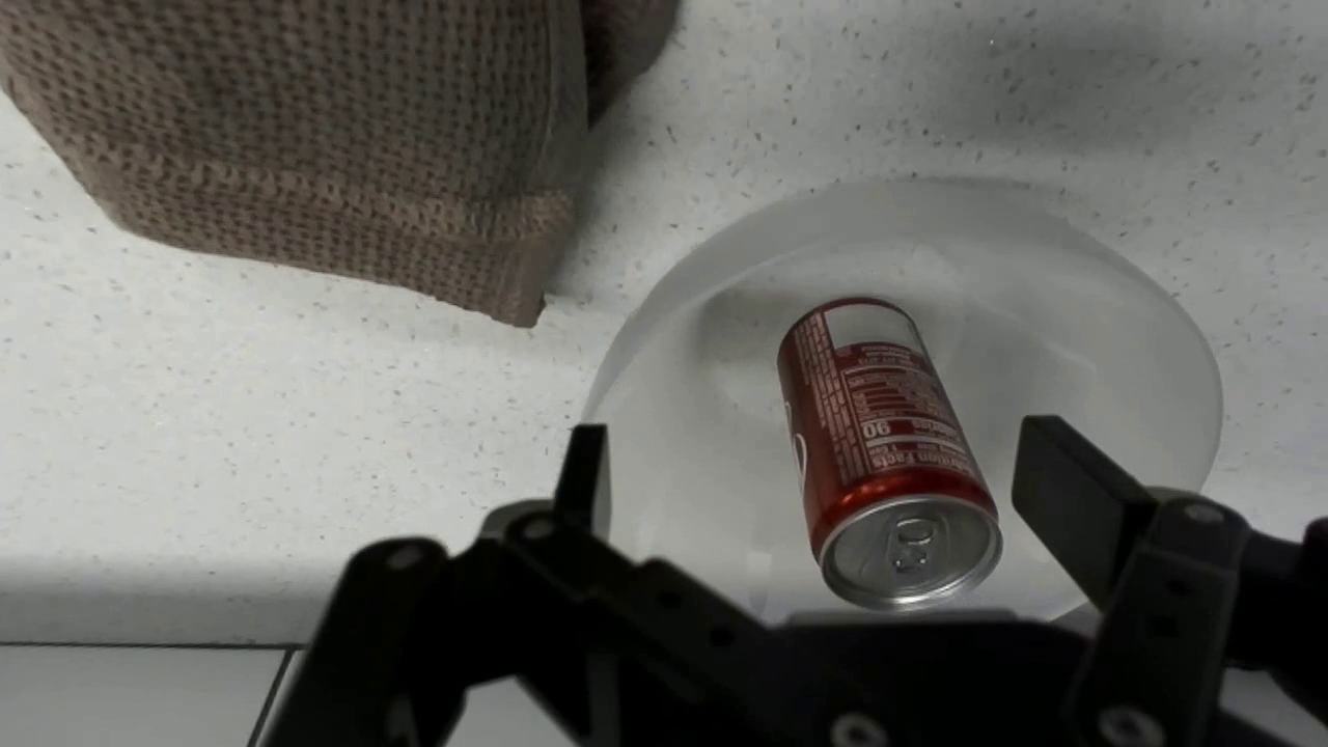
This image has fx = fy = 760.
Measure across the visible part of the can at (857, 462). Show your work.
True span ~ 5.4 cm
Opposite edges: (802, 487), (956, 420)
Apparent span = sqrt((956 - 802)**2 + (487 - 420)**2) = 168 px
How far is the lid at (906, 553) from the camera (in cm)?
22.7
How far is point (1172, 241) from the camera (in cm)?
28.4
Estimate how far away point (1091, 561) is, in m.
0.13
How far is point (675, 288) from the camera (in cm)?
21.3
